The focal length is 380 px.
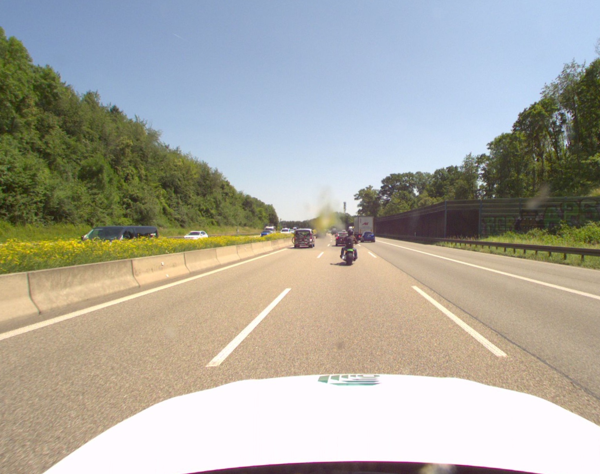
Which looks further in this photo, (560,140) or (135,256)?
(560,140)

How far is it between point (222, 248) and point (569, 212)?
100 ft

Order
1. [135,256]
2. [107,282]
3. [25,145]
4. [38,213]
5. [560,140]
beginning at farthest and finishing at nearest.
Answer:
[560,140]
[25,145]
[38,213]
[135,256]
[107,282]

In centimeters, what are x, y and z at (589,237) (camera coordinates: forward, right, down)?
(2609, 2172, 6)

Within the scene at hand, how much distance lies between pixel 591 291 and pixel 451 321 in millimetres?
5063

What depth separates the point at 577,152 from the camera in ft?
209

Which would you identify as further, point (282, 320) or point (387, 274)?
point (387, 274)

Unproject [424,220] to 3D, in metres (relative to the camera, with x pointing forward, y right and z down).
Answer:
(52.23, 17.84, -2.30)

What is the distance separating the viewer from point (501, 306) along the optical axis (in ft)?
23.4

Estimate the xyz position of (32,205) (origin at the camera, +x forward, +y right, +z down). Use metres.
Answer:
(41.51, -26.31, -3.18)

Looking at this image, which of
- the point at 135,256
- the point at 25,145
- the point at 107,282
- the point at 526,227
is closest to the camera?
the point at 107,282

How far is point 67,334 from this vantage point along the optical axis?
6394mm

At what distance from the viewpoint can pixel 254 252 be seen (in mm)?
25539

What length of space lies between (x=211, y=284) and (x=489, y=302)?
7657 millimetres

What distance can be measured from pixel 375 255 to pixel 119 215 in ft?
160

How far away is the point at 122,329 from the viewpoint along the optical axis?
21.5 feet

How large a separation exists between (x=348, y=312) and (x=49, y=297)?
601 centimetres

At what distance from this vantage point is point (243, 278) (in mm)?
13109

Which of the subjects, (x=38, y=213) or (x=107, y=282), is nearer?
(x=107, y=282)

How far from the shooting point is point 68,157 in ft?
197

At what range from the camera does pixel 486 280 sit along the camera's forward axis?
10637 millimetres

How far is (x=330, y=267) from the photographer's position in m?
15.9

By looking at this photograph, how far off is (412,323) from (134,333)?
437cm
